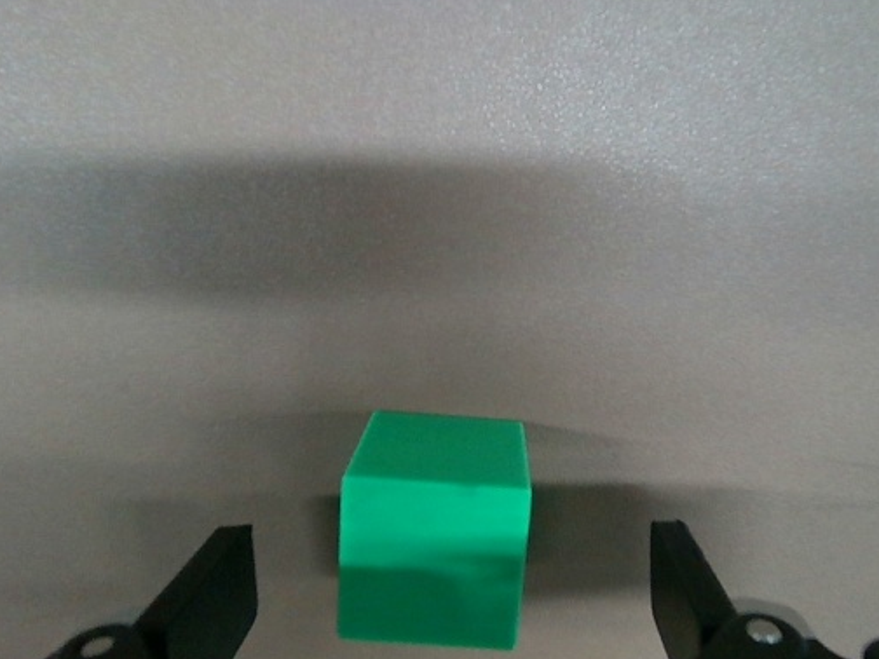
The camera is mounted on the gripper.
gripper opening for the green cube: 3.5 centimeters
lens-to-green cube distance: 12.3 centimeters
